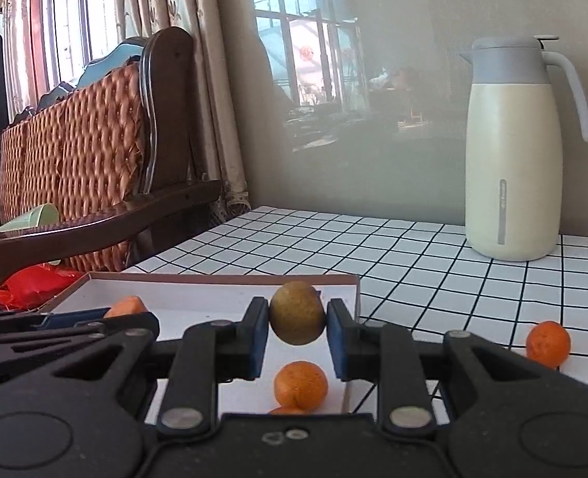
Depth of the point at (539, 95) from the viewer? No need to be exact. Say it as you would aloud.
Thirty-five centimetres
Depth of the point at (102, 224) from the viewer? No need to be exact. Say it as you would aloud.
Fifty-eight centimetres
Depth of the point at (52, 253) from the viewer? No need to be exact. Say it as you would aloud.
Fifty-one centimetres
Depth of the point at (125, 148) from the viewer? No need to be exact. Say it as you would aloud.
Seventy-two centimetres
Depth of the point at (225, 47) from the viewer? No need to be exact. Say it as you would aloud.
Seventy-five centimetres
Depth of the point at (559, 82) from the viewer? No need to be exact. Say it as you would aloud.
Forty-one centimetres
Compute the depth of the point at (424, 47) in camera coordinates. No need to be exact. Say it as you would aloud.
Fifty-two centimetres
